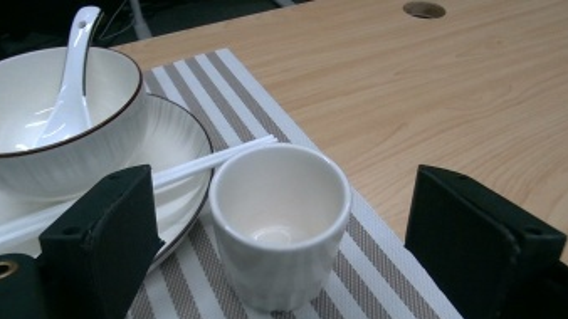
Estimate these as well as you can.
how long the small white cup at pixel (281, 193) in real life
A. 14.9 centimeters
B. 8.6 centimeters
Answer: B
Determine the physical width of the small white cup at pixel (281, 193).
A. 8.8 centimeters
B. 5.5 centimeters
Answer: B
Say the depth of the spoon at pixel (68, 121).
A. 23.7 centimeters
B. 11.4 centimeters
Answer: A
